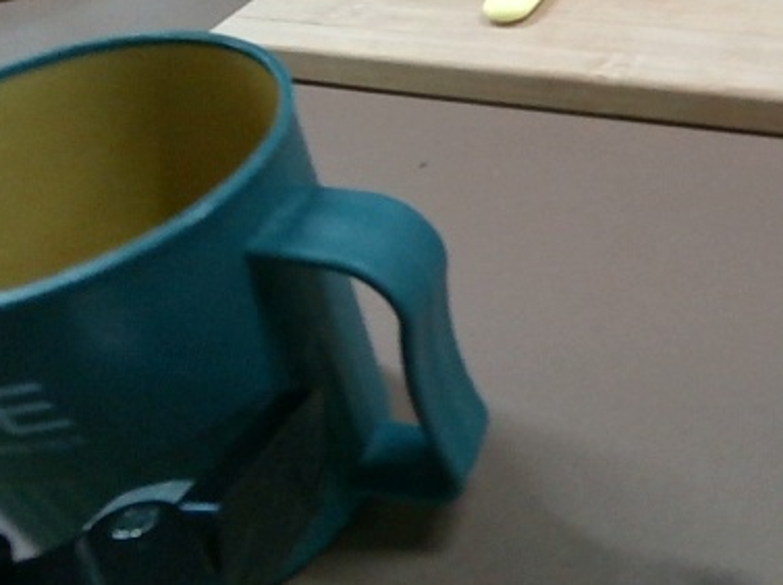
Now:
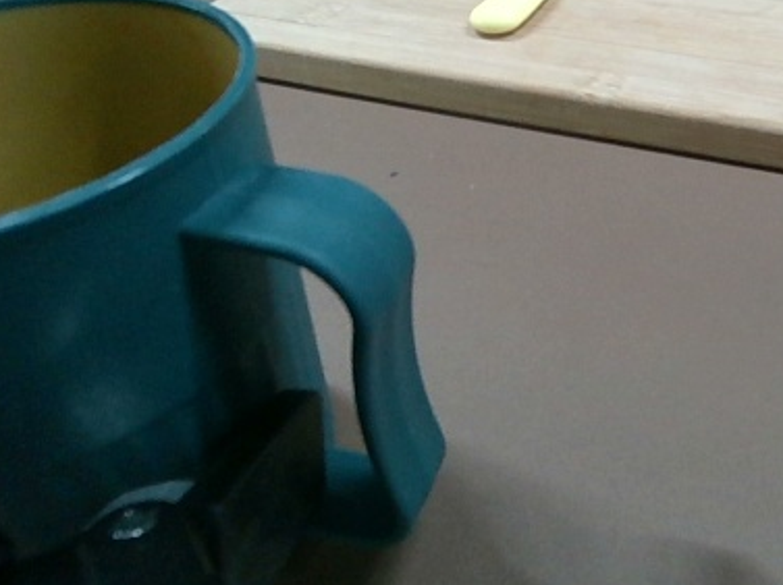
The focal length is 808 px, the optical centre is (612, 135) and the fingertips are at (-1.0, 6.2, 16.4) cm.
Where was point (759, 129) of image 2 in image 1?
[763, 99]
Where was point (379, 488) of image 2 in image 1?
[430, 454]
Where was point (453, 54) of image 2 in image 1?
[470, 45]
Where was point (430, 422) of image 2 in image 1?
[472, 394]
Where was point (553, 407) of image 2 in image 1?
[584, 372]
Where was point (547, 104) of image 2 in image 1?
[561, 88]
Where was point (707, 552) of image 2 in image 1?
[728, 494]
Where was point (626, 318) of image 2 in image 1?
[646, 287]
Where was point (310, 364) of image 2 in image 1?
[363, 353]
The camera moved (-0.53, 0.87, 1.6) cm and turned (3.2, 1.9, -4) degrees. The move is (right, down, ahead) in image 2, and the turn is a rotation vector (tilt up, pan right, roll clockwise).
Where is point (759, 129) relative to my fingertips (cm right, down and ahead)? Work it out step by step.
In image 1: (763, 99)
Lens distortion: small
Corrected for the turn = (763, 99) rotated by (-3.2, -1.9, 4) degrees = (736, 154)
Shift in y = 154 - 129 = 25 px
Pixels from centre = 154 - 135 = 19 px
Depth = (focal length * move down - pixels from centre * move ahead) / shift = (808 * 0.87 - 19 * 1.6) / 25 = (702.96 - 30.4) / 25 = 672.56 / 25 = 26.9 cm
Right of the camera = (x - centre x) * depth / focal length = (759 - 612) * 26.9 / 808 = 4.9 cm
Down from the camera = (y - centre y) * depth / focal length = (129 - 135) * 26.9 / 808 = -0.2 cm
Offset = (right, down, depth) - fingertips = (4.9, -0.2, 26.9) - (-1.0, 6.2, 16.4) = (5.9, -6.4, 10.5) cm
Would the fingertips close on that exact spot? no
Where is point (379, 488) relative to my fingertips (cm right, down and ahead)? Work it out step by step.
In image 1: (430, 454)
Lens distortion: small
Corrected for the turn = (430, 454) rotated by (-3.2, -1.9, 4) degrees = (373, 495)
Shift in y = 495 - 488 = 7 px, too small to triangulate
Estimated depth ~ 14.9 cm
Right of the camera = (x - centre x) * depth / focal length = (379 - 612) * 14.9 / 808 = -4.3 cm
Down from the camera = (y - centre y) * depth / focal length = (488 - 135) * 14.9 / 808 = 6.5 cm
Offset = (right, down, depth) - fingertips = (-4.3, 6.5, 14.9) - (-1.0, 6.2, 16.4) = (-3.3, 0.3, -1.5) cm
Would the fingertips close on that exact spot? maybe
